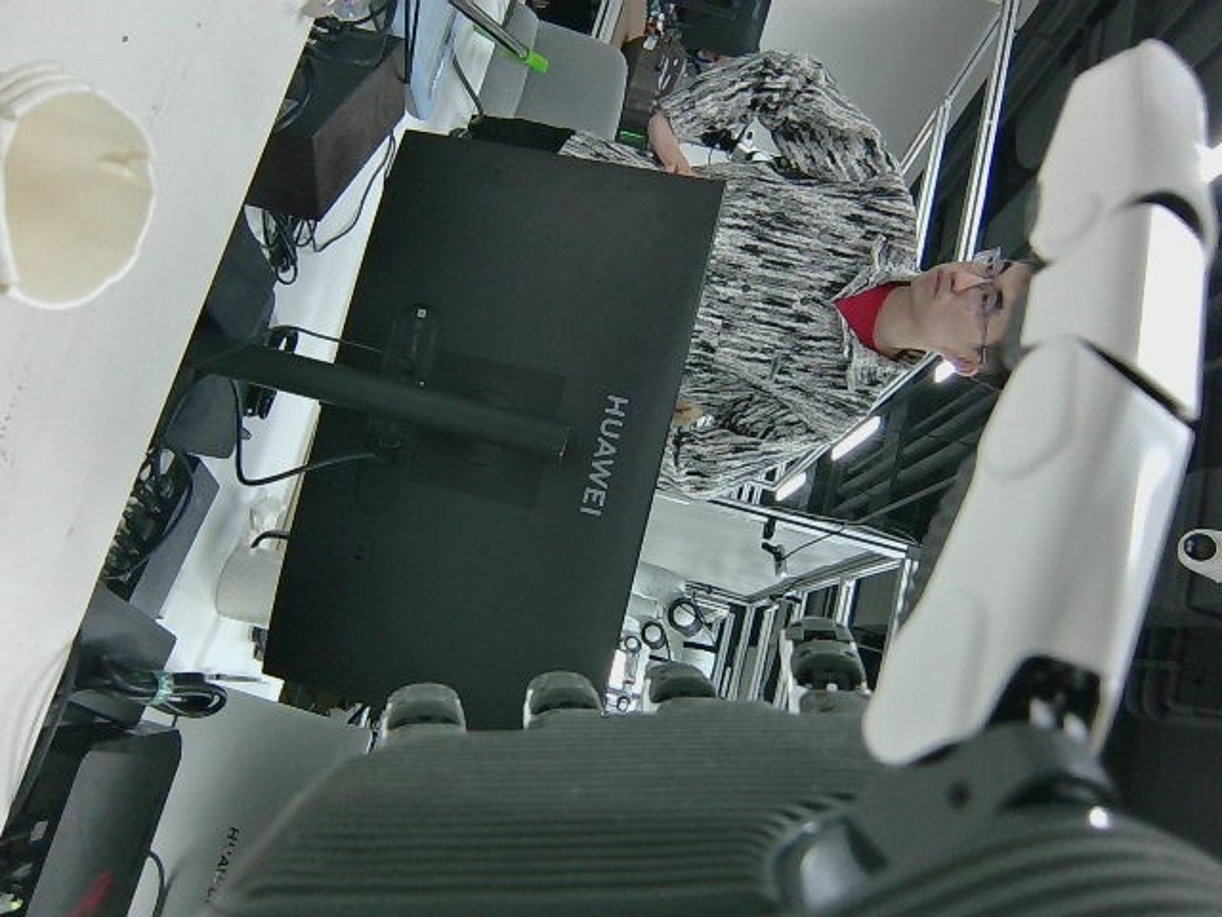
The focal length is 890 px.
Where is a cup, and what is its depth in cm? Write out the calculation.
Pixel: (79, 191)
Edges: (77, 79), (77, 304)
Apparent size = 304 - 79 = 225 px
Actual size ~ 7.5 cm
Depth = focal length * actual size / apparent size = 890 * 7.5 / 225 = 29.7 cm
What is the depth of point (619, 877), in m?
0.087
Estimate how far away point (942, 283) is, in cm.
132.8
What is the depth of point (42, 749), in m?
0.570
